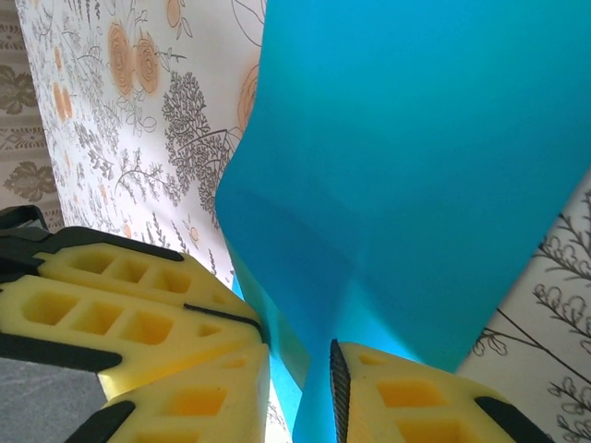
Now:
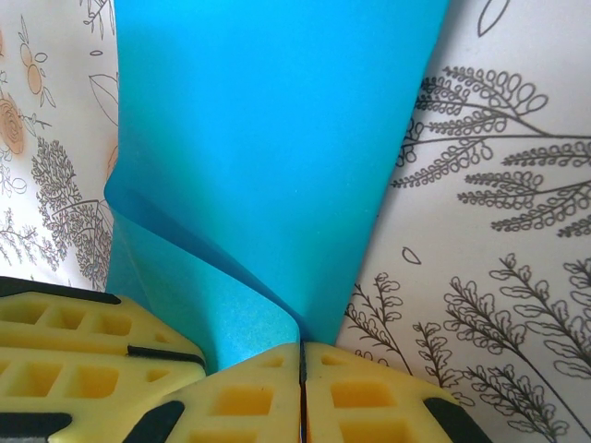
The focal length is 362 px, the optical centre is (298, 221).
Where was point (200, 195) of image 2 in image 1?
[347, 110]
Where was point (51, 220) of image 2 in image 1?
[176, 155]
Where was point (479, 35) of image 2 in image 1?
out of view
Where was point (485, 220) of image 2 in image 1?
out of view
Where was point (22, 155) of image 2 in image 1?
[155, 93]
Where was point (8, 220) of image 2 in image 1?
[137, 159]
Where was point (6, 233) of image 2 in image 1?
[133, 172]
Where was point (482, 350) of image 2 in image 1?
out of view
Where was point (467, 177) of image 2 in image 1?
out of view
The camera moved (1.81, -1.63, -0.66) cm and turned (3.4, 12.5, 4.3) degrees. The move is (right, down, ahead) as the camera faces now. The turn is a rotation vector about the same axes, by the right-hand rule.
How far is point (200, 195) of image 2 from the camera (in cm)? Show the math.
Match in image 1: (347, 110)
Lens distortion: small
Corrected for the turn = (347, 110) rotated by (-3.4, -12.5, -4.3) degrees = (260, 133)
Parallax in y = 133 - 195 = -62 px
Pixels from centre = 133 - 221 = -88 px
Depth = (focal length × move down - pixels from centre × move ahead) / parallax = (362 × (-1.63) - (-88) × (-0.66)) / (-62) = (-590.06 - 58.08) / (-62) = -648.14 / (-62) = 10.5 cm
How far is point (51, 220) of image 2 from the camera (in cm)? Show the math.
Match in image 1: (176, 155)
Lens distortion: small
Corrected for the turn = (176, 155) rotated by (-3.4, -12.5, -4.3) degrees = (77, 185)
Parallax in y = 185 - 220 = -35 px
Pixels from centre = 185 - 221 = -36 px
Depth = (focal length × move down - pixels from centre × move ahead) / parallax = (362 × (-1.63) - (-36) × (-0.66)) / (-35) = (-590.06 - 23.76) / (-35) = -613.82 / (-35) = 17.5 cm
